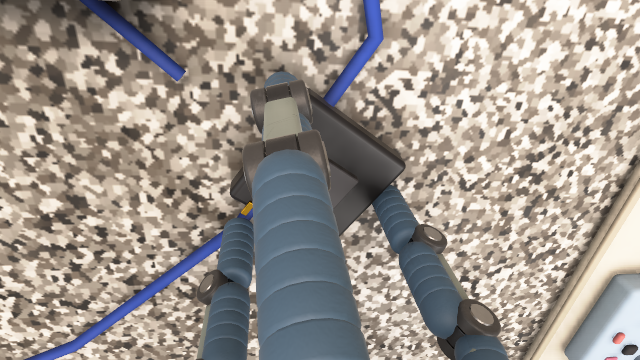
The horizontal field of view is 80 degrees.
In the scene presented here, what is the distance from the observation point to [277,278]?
58 millimetres

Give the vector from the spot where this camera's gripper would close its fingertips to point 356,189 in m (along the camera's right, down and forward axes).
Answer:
(0.024, 0.000, 0.007)

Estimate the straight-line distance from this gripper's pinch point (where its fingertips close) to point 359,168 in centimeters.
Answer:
2.7

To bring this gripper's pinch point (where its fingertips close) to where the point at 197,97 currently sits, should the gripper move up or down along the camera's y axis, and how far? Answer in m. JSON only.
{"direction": "up", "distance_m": 0.040}

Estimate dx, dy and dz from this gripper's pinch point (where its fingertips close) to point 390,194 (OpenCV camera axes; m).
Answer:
(0.041, 0.003, 0.010)

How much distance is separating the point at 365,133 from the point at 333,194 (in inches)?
1.25

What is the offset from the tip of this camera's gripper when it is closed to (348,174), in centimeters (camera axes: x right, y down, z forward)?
(2.0, -0.7, -0.3)

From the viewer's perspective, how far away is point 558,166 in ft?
0.685

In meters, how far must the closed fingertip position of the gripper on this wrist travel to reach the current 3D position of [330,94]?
0.044

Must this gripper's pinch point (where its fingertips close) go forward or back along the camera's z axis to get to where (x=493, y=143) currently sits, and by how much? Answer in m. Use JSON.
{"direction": "forward", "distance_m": 0.020}

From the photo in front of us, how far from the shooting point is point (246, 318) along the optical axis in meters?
0.147

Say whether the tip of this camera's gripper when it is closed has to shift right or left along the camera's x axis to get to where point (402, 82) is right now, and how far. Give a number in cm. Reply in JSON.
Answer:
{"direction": "right", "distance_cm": 4.4}

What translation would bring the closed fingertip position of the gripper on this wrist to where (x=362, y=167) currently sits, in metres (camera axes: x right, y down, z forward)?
(0.026, -0.010, 0.001)

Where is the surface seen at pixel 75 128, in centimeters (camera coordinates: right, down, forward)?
(-10.6, -2.2, 16.5)

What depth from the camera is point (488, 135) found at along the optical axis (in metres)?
0.193

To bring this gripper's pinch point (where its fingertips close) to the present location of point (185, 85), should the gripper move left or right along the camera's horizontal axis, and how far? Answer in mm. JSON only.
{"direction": "left", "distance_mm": 51}

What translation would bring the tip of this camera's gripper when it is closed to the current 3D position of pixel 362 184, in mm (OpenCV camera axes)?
(27, -2, 6)

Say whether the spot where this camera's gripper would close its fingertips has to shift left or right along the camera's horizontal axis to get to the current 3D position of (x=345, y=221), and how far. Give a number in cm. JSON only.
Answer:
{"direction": "right", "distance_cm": 2.0}

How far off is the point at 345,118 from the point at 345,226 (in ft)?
0.190

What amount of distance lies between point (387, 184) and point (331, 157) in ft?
0.106
